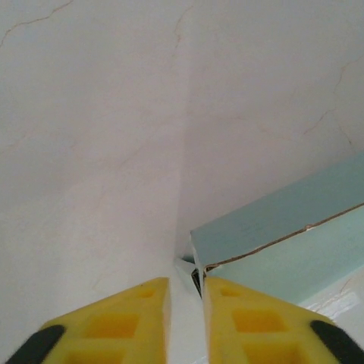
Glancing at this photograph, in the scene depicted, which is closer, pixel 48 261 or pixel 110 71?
pixel 48 261

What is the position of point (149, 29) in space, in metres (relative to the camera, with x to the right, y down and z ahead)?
(-0.032, -0.147, 0.287)

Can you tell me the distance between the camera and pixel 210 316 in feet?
0.245

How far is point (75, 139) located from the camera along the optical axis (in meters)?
0.259

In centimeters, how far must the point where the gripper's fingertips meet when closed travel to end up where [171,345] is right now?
16.5

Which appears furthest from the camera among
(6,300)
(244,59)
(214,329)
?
(244,59)

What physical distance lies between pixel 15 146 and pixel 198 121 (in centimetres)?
16.0

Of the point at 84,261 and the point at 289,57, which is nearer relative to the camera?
the point at 84,261

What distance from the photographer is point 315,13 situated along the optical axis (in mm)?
306

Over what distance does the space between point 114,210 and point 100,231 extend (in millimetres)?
21

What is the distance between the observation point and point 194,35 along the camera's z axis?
28.9cm

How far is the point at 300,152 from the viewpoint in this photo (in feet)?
0.888

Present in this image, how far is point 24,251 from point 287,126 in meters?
0.250

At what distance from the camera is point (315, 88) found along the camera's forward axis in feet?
0.940

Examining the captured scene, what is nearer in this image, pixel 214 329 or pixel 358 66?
pixel 214 329

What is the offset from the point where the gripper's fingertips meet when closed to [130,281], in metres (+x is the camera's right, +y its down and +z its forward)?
(-0.043, 0.045, 0.144)

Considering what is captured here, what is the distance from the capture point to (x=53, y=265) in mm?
236

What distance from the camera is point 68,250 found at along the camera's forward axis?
23.9cm

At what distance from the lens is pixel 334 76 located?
29.1cm

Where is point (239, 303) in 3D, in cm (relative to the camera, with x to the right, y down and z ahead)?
(1.4, 3.0, 7.3)

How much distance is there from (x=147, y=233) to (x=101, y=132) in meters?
0.097

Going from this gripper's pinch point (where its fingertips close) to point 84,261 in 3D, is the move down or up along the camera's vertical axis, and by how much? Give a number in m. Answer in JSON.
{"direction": "down", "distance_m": 0.029}

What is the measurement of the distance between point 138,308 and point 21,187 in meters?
0.215

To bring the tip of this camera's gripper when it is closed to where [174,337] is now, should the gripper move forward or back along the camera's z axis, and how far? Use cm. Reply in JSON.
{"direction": "forward", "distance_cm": 13.8}

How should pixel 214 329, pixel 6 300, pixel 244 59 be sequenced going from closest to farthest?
pixel 214 329, pixel 6 300, pixel 244 59

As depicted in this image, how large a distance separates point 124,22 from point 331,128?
22.2 centimetres

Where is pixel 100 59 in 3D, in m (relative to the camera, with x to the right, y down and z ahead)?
(-0.076, -0.114, 0.276)
